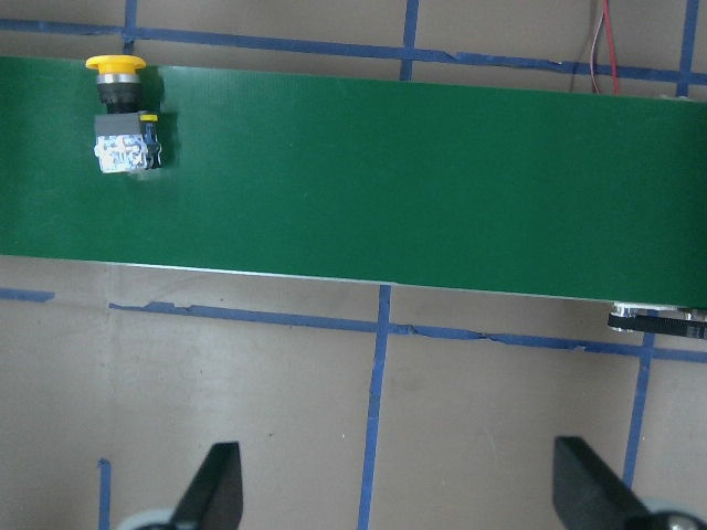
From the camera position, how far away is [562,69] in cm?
43.9

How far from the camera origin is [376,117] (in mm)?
381

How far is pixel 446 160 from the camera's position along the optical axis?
38.2cm

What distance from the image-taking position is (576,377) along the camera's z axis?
465mm

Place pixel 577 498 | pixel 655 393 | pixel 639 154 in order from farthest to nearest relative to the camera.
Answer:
pixel 655 393 → pixel 639 154 → pixel 577 498

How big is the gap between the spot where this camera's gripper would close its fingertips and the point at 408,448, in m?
0.338

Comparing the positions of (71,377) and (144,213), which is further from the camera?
(71,377)

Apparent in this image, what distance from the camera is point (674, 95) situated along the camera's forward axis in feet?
1.439

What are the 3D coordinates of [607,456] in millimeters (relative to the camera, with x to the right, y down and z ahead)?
(231, 176, 472)

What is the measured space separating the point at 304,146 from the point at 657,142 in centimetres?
26.0

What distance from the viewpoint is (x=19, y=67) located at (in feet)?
1.254

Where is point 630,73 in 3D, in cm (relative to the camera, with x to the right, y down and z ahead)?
(23.5, -16.4, 43.8)

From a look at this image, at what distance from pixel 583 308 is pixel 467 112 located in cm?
21.0

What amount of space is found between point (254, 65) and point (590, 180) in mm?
292

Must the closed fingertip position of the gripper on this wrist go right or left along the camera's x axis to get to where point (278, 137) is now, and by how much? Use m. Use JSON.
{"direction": "left", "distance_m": 0.069}

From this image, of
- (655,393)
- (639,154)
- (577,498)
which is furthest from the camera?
(655,393)

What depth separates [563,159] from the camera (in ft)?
1.244

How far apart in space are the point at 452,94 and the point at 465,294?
0.574 feet

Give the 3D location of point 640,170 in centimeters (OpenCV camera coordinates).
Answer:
(21.0, -7.0, 37.8)

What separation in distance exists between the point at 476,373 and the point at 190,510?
1.273 feet

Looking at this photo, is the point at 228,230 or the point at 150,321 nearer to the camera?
the point at 228,230

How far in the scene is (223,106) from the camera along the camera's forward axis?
1.256 feet

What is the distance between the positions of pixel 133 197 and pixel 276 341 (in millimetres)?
175

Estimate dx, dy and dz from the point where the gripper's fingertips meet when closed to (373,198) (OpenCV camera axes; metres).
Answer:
(0.002, -0.108, 0.225)

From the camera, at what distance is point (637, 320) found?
41.4cm

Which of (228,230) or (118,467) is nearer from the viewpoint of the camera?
(228,230)

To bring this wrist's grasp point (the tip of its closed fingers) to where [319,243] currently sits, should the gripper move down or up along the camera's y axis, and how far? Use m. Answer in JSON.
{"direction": "up", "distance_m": 0.074}
